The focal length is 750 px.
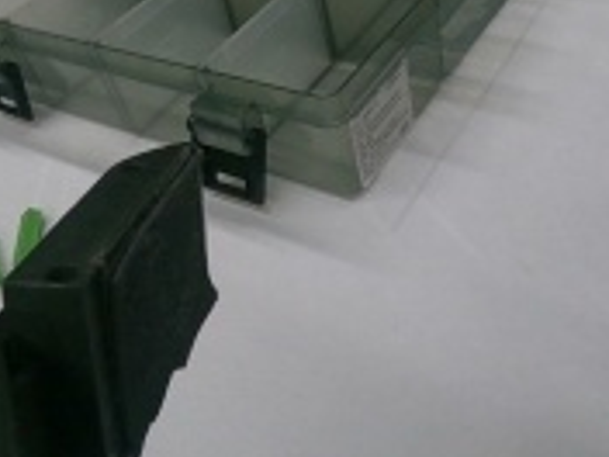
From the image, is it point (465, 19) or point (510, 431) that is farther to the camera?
point (465, 19)

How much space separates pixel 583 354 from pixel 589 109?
0.312 feet

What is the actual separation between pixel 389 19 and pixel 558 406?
142 millimetres

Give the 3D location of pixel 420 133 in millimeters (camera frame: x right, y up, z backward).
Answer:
(40, 32, -250)

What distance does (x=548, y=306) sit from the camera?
19.3 centimetres

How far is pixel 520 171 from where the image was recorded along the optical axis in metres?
0.23

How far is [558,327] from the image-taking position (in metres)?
0.19

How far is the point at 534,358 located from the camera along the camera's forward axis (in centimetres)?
18.4

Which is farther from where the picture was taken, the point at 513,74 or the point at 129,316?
the point at 513,74

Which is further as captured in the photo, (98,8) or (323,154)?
(98,8)

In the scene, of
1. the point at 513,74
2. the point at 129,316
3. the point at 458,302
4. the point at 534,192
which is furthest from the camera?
the point at 513,74

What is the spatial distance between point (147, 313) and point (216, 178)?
0.16m

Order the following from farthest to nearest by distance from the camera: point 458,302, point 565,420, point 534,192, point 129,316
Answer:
point 534,192, point 458,302, point 565,420, point 129,316

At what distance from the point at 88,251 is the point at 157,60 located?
0.17 meters

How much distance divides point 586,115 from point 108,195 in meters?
0.19

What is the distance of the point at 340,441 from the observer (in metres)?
0.18

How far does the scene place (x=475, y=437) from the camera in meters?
0.17

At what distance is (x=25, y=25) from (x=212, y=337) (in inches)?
5.92

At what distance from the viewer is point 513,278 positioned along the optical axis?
20.2cm

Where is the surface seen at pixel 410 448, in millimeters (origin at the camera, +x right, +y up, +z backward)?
(25, -51, -177)

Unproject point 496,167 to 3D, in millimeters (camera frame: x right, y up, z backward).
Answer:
(61, 19, -232)

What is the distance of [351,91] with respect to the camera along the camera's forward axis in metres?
0.21

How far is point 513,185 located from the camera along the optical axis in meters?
0.23
